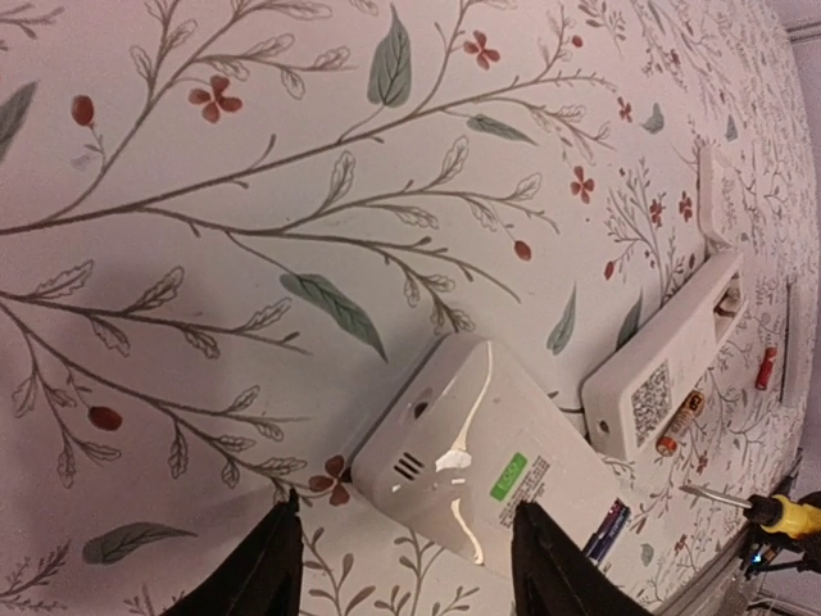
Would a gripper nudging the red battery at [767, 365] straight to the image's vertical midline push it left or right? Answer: Left.
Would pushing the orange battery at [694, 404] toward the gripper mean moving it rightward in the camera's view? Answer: No.
